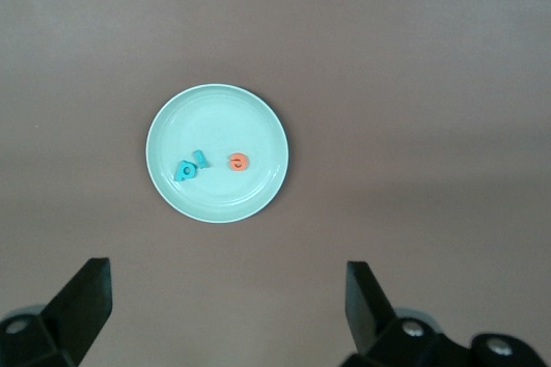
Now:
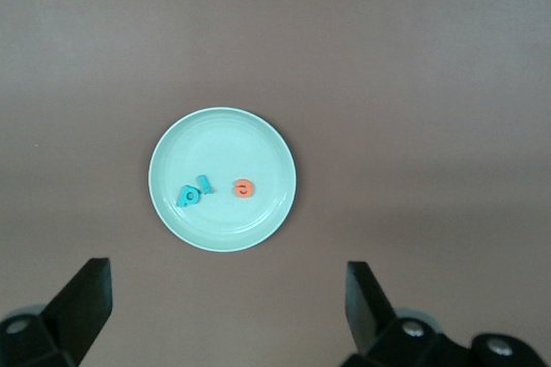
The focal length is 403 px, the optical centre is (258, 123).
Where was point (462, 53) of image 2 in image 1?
[450, 23]
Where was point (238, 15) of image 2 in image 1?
out of view
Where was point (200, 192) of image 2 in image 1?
[197, 166]
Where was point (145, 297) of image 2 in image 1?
[148, 267]
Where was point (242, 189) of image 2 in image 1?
[237, 162]
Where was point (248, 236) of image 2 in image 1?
[244, 208]
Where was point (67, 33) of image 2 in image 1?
[60, 15]
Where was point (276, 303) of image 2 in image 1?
[273, 270]
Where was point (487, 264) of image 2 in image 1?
[475, 229]
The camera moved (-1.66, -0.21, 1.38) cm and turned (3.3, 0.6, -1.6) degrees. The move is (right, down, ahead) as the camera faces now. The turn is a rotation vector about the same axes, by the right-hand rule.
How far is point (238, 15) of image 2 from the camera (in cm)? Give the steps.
In image 1: out of view, so can't triangulate
Estimated depth ~ 54.1 cm
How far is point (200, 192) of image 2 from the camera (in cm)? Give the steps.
In image 1: (197, 166)
Lens distortion: small
Corrected for the turn = (197, 166) rotated by (-3.3, -0.6, 1.6) degrees = (191, 188)
Disparity in x = 191 - 200 = -9 px, too small to triangulate
Estimated depth ~ 56.2 cm
